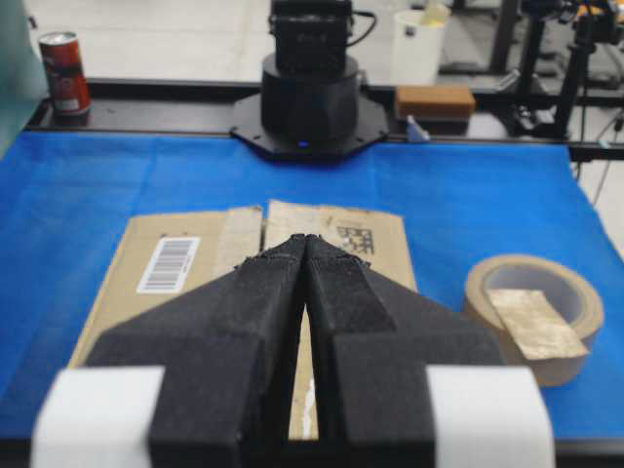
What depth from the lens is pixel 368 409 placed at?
62 mm

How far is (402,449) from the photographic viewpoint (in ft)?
0.194

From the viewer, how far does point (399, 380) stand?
0.065 m

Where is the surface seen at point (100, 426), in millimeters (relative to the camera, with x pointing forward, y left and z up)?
(60, 19, -19)

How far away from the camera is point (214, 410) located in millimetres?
61

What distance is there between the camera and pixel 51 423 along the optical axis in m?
0.061

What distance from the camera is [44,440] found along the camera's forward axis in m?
0.060

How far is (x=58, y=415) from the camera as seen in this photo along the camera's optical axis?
0.200 ft

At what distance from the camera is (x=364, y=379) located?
0.214 ft

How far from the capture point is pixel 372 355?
0.225 feet
